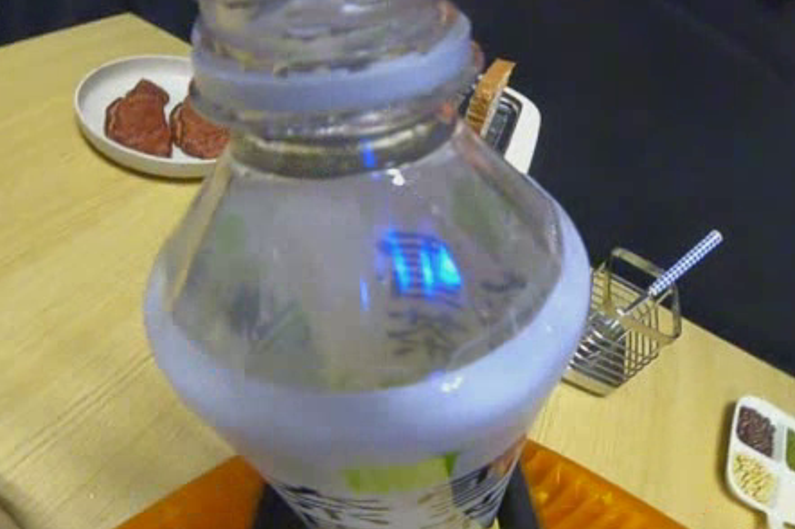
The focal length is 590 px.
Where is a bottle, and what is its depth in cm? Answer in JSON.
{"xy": [367, 277], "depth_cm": 6.8}
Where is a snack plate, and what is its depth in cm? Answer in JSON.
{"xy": [112, 80], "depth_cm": 55.5}
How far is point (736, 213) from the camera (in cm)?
53.9
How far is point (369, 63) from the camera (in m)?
0.062
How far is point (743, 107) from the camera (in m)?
0.492
